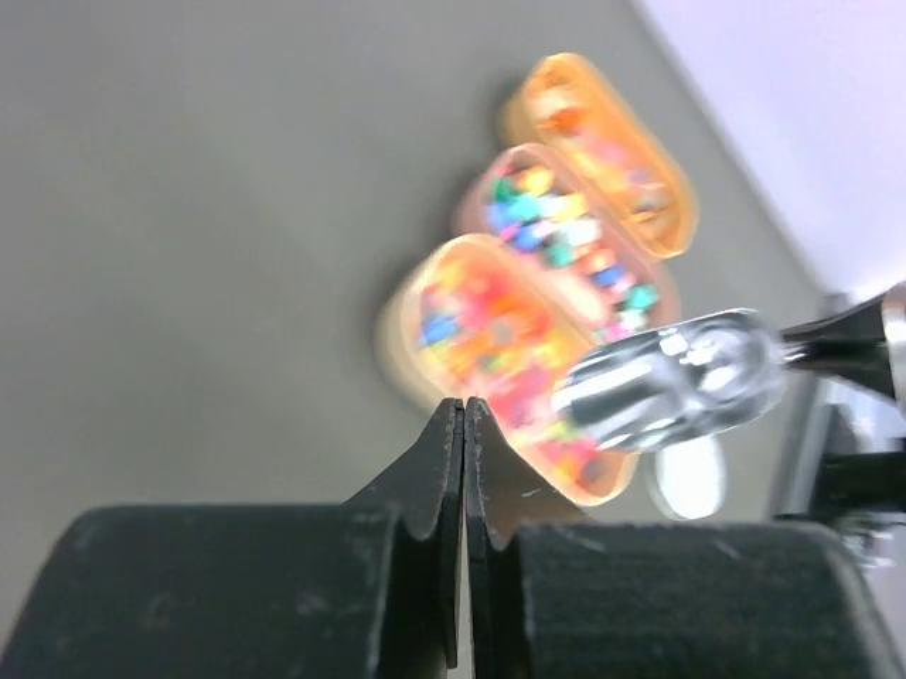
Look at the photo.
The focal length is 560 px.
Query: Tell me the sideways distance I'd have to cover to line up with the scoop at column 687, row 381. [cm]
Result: 11.0 cm right to line up with the scoop at column 687, row 381.
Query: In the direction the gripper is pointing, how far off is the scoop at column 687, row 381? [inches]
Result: The scoop at column 687, row 381: 3.1 in.
